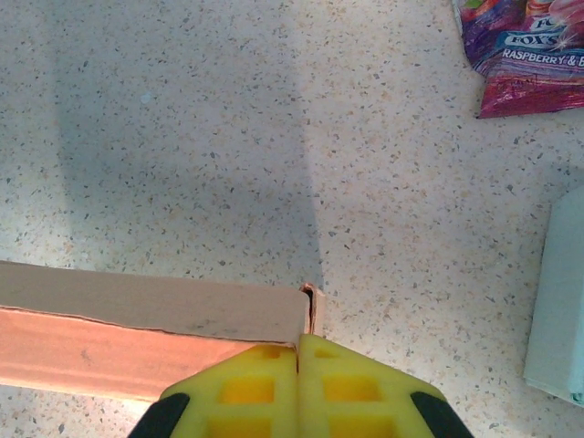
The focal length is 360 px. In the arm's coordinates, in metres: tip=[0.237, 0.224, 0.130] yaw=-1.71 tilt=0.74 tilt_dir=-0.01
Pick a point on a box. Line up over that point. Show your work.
Box: at (84, 332)
Going straight down, the gripper lands at: (321, 338)
Offset right in the image ≈ -0.061 m
Offset up in the image ≈ 0.006 m
Image right, in the arm's axes = (cos(yaw), sin(yaw)) = (cos(-1.71), sin(-1.71)) = (-0.139, -0.990)
Image up, in the arm's axes = (-sin(yaw), cos(yaw)) = (0.990, -0.139)
Move = offset right · image right + offset up · image up = -0.061 · (-0.139, -0.990) + 0.006 · (0.990, -0.139) = (0.014, 0.060) m
Target = tip + move = (0.237, 0.224) + (0.014, 0.060) = (0.251, 0.284) m
Distance to move = √(0.014² + 0.060²) = 0.062 m
Lined up already (within 0.02 m)? 0.062 ≥ 0.02, so no
